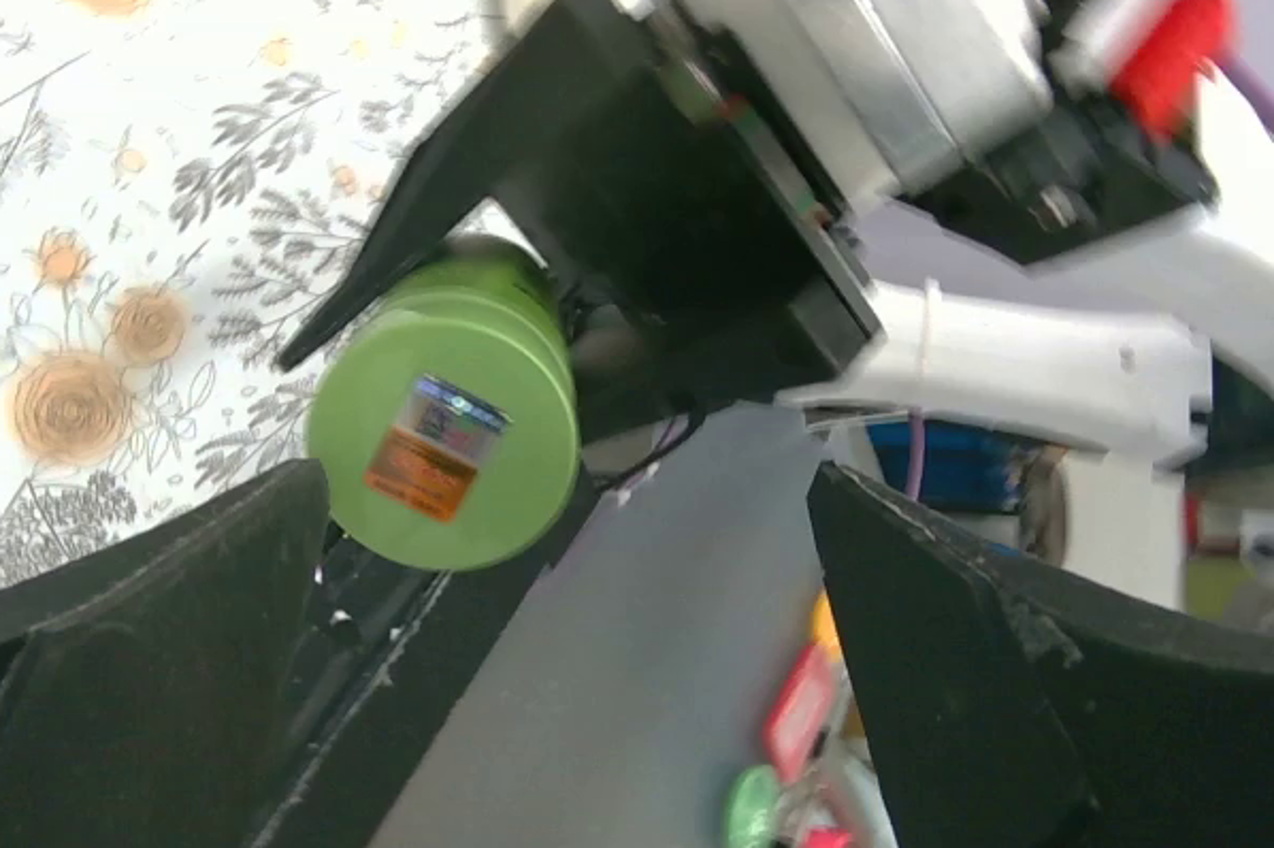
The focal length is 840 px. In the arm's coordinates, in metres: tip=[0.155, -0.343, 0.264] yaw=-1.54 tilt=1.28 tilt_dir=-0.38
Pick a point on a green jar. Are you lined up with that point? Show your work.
Green jar: pixel (444, 416)
Going straight down, the gripper lands at: (542, 482)
Gap right in the image ≈ -0.017 m
Gap up in the image ≈ 0.012 m
Image right, in the arm's axes = (cos(yaw), sin(yaw)) = (cos(-1.54), sin(-1.54)) = (0.031, -1.000)
Image up, in the arm's axes = (-sin(yaw), cos(yaw)) = (1.000, 0.031)
Move = gap right * image right + gap up * image up = -0.017 * (0.031, -1.000) + 0.012 * (1.000, 0.031) = (0.011, 0.017) m
Goal = tip + move = (0.155, -0.343) + (0.011, 0.017) = (0.166, -0.326) m
Distance to move = sqrt(0.011^2 + 0.017^2) = 0.02025 m
Lined up (within 0.02 m)? 0.02025 >= 0.02, so no
